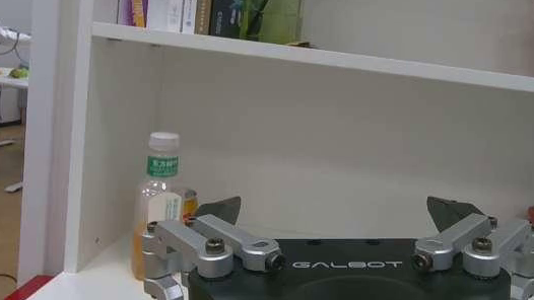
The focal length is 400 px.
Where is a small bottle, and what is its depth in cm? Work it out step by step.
Pixel: (157, 204)
Edge pixels: (136, 204), (180, 208)
Size in the image = √((180 − 136)² + (208 − 204)²) = 44 px
Physical size ≈ 6.0 cm
Depth = focal length × physical size ÷ size in the image = 400 × 6.0 ÷ 44 = 54.5 cm
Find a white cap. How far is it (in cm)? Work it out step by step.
Pixel: (162, 142)
Edge pixels: (148, 141), (179, 141)
Size in the image = 179 − 148 = 31 px
Physical size ≈ 4.1 cm
Depth = focal length × physical size ÷ size in the image = 400 × 4.1 ÷ 31 = 52.9 cm
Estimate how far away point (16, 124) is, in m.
4.04
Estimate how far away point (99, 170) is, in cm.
58.0
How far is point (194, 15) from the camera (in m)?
0.56
